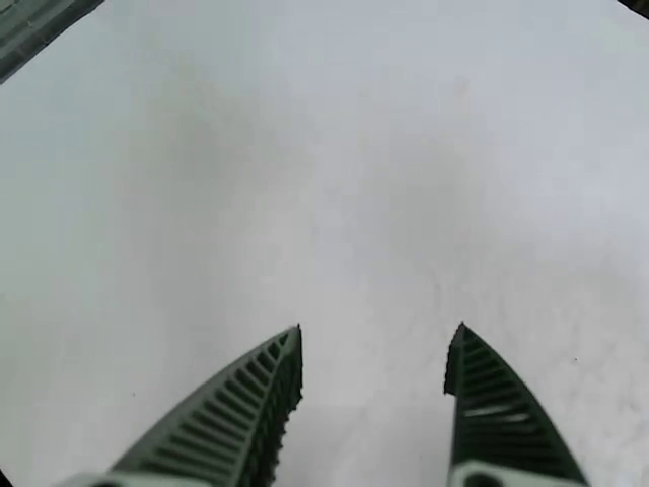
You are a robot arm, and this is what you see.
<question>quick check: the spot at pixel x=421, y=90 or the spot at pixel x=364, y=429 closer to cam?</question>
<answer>The spot at pixel x=364, y=429</answer>
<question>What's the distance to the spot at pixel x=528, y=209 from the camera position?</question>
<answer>About 35.3 cm</answer>
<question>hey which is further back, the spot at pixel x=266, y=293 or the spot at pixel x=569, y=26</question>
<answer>The spot at pixel x=569, y=26</answer>
